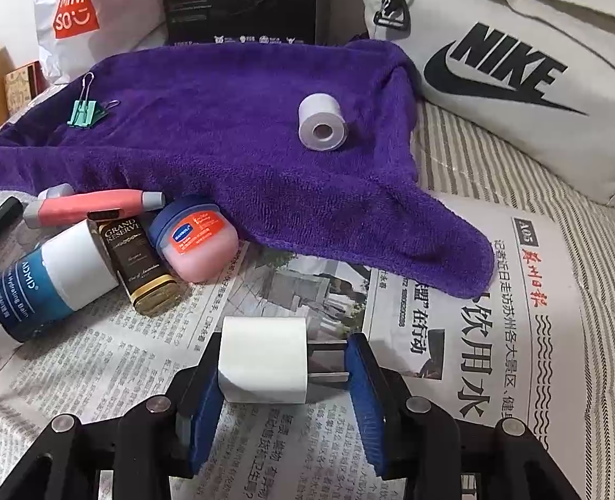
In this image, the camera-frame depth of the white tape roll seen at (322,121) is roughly 18.7 cm.
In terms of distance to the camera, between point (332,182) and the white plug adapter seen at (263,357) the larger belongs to point (332,182).
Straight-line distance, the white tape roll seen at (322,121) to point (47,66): 49.8 cm.
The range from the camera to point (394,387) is 8.5 cm.
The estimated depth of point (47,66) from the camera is 33.8 cm.
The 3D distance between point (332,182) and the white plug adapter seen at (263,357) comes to 7.4 cm.
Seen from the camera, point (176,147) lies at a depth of 20.7 cm.
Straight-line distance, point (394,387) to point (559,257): 14.2 cm.
